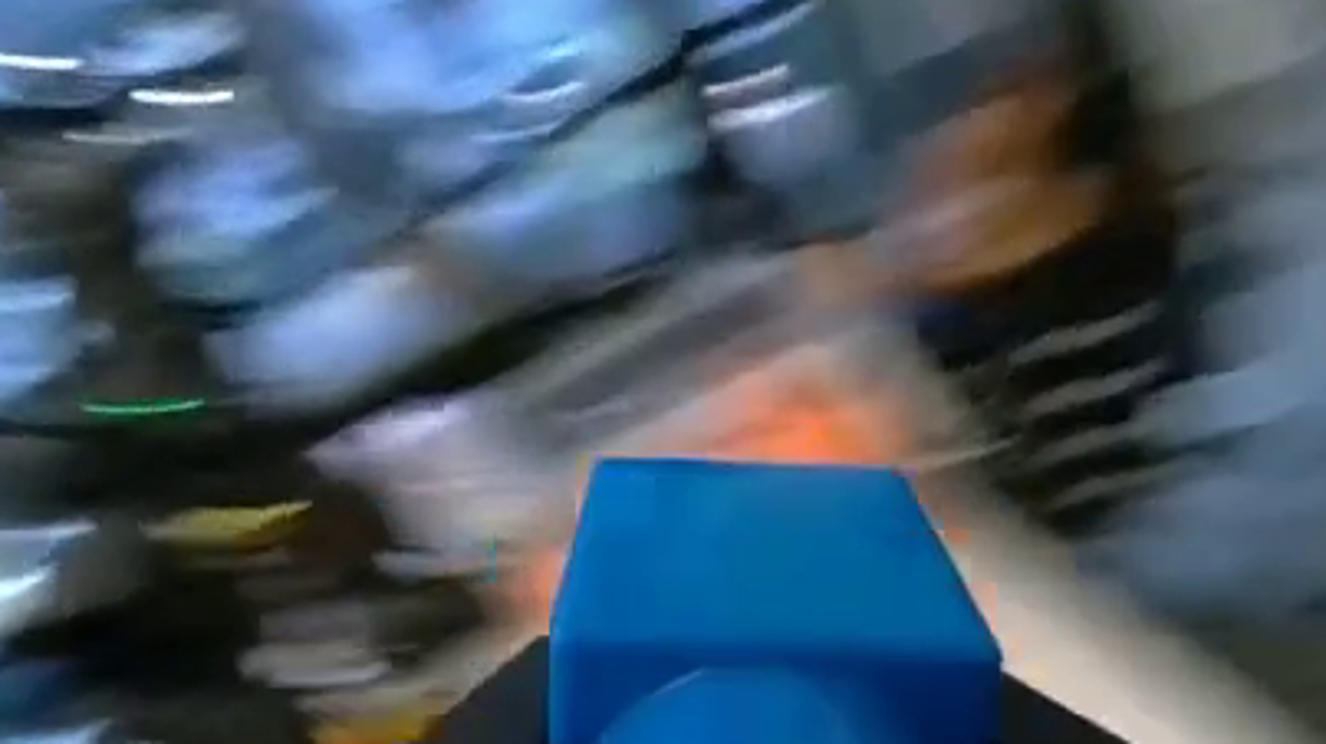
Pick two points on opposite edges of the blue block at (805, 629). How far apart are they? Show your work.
Physical span ≈ 2.8 cm
Opposite edges: (555, 621), (992, 635)
Span in the image = √((992 - 555)² + (635 - 621)²) = 437 px
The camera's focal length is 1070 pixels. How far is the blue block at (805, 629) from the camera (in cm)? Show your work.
Distance = focal length × physical span / span in the image = 1070 × 2.8 / 437 = 6.9 cm
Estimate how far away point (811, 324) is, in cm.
73.6
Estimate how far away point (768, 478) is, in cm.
9.4
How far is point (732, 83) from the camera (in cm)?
96.5
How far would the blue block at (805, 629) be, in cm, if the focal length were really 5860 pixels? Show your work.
Distance = focal length × physical span / span in the image = 5860 × 2.8 / 437 = 37.5 cm
